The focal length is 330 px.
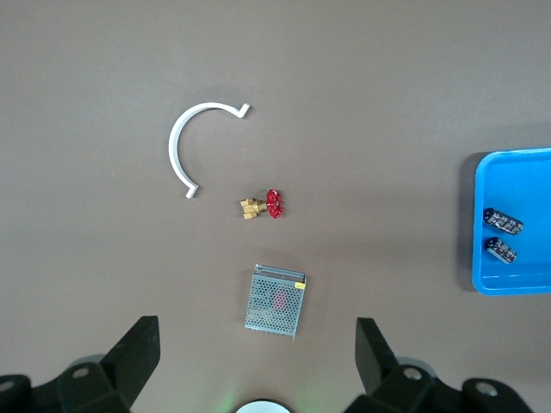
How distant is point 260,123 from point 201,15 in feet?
0.686

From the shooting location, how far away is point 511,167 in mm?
592

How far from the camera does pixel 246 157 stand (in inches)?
24.10

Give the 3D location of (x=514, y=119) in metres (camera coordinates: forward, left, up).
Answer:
(0.578, -0.413, 0.159)

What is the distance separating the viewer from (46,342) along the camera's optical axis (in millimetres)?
704

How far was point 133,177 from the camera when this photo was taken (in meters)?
0.630

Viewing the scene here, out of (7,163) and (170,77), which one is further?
(7,163)

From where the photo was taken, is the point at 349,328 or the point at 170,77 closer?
the point at 170,77

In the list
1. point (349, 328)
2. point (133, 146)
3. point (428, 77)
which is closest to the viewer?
point (428, 77)

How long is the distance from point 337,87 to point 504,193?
358mm

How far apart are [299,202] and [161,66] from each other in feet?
1.137

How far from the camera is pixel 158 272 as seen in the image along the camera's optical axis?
663 millimetres

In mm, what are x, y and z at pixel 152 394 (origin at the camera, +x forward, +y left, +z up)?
(716, 271, -399)

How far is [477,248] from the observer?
1.938 ft

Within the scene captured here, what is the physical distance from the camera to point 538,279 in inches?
24.34

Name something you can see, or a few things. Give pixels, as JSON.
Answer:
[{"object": "mesh box", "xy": [275, 301]}]

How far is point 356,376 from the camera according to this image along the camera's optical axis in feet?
2.249

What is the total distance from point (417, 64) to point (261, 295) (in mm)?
494
